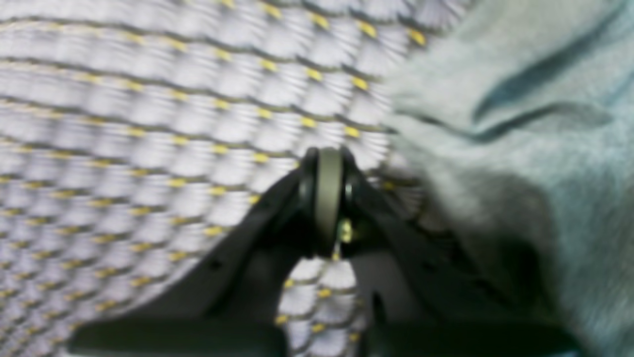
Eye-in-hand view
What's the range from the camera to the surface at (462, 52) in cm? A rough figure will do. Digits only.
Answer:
13
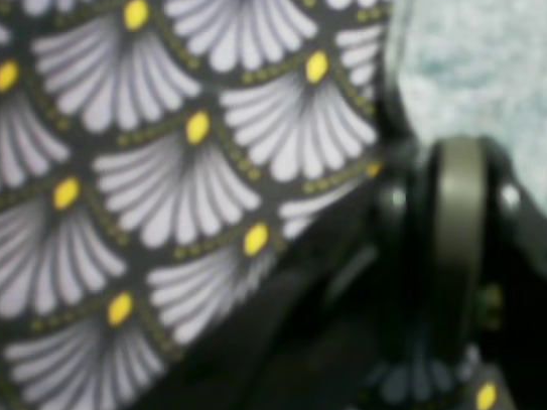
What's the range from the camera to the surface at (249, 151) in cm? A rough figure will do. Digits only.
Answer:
12
